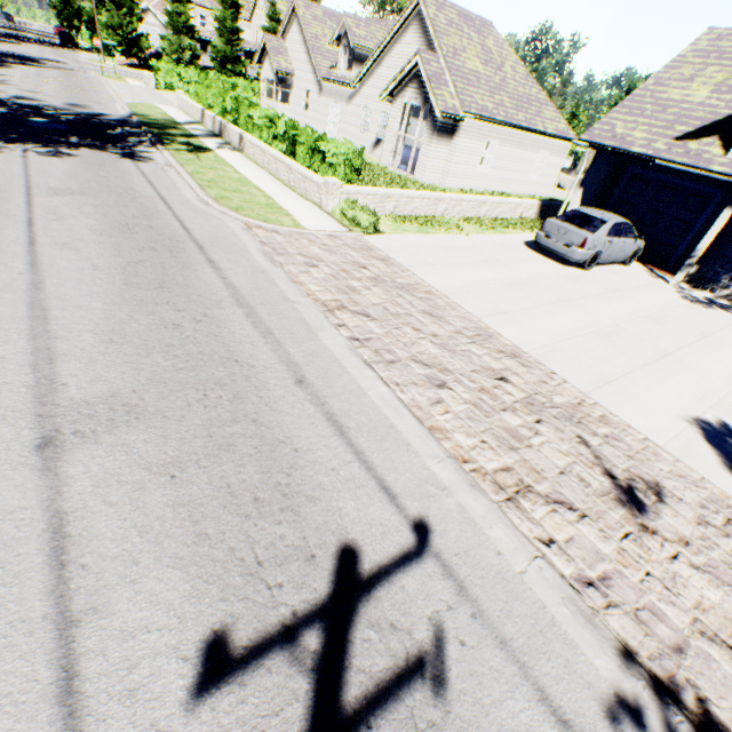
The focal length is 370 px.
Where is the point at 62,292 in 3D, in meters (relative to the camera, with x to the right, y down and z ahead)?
(-4.59, -1.11, 5.53)

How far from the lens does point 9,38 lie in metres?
43.6

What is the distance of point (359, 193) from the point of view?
11820mm

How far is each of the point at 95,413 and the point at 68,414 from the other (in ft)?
0.80

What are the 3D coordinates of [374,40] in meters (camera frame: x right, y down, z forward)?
(0.57, -21.60, 24.30)

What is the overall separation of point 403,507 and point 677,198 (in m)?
17.5

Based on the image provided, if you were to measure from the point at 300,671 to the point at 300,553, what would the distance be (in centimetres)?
82

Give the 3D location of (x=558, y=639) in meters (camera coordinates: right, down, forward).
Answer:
(1.60, 2.27, 3.04)

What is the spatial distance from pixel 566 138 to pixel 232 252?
24.4 metres

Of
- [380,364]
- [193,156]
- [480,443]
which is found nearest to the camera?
[480,443]

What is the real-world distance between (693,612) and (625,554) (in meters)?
0.64

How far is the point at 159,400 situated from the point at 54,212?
21.5 feet

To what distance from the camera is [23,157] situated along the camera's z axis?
1015 centimetres

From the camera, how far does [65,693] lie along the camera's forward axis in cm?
226

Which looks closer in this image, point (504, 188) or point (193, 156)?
point (193, 156)

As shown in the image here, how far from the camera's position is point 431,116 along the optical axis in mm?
18406

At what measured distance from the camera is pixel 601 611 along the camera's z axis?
328 cm

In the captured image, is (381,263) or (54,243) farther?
(381,263)

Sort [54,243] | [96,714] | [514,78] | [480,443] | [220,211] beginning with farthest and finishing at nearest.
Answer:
[514,78], [220,211], [54,243], [480,443], [96,714]

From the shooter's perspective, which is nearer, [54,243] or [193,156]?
[54,243]

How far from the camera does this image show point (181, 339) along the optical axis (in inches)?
205

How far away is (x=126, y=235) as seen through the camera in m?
7.52

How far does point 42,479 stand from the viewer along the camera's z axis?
327 cm
